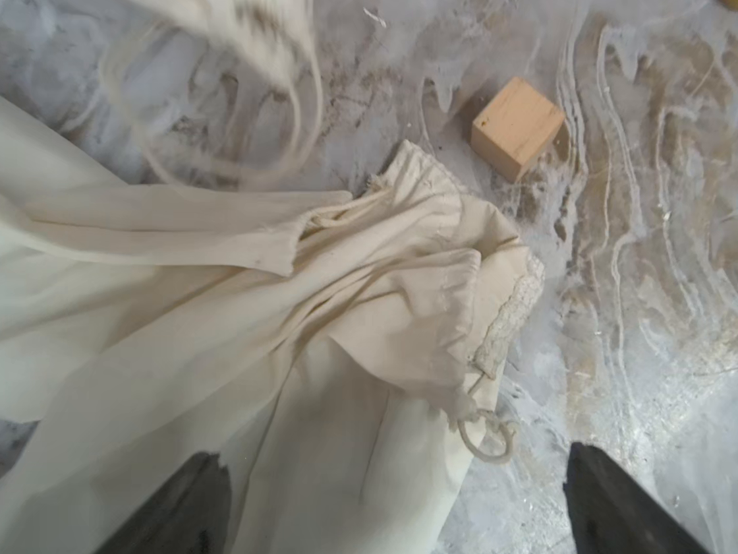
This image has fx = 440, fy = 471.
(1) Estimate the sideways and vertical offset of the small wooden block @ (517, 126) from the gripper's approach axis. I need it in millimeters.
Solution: 54mm right, 33mm up
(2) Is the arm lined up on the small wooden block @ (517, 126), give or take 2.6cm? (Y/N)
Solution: N
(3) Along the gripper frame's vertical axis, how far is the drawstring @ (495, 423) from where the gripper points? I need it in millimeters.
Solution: 81mm down
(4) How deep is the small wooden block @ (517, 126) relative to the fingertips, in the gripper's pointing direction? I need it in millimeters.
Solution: 133mm
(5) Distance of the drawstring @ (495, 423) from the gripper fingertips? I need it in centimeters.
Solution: 12.1cm
